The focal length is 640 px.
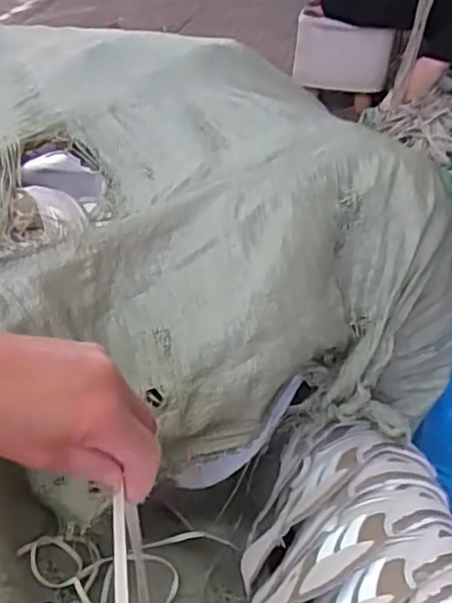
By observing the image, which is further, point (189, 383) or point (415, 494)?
point (415, 494)

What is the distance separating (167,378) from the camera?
0.61 metres

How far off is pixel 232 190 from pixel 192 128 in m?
0.13

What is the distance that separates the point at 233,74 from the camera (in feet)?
2.66

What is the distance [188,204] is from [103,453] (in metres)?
0.41

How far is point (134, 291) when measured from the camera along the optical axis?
654mm

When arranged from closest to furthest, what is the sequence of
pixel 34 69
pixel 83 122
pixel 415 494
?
pixel 415 494
pixel 83 122
pixel 34 69

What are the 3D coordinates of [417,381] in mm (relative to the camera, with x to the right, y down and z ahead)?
(232, 99, 823)

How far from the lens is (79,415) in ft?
0.89

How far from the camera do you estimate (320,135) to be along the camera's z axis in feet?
2.40

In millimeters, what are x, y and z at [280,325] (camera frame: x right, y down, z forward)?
(49, 23, 615)

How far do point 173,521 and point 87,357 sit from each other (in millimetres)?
524

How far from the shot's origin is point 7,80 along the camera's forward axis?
0.85m

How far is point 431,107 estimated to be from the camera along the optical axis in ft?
5.43

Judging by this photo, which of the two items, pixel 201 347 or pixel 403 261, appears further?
pixel 403 261

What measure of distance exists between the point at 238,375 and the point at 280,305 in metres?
0.08

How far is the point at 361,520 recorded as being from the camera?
25.46 inches

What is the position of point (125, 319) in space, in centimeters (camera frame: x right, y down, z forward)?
(-10.5, 1.8, 64.9)

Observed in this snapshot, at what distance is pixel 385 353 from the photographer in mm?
701

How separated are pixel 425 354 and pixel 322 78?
1.36 metres

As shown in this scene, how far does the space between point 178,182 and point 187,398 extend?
232mm

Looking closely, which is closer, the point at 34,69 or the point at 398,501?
the point at 398,501

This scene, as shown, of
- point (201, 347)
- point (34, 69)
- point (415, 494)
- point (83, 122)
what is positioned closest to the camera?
point (201, 347)
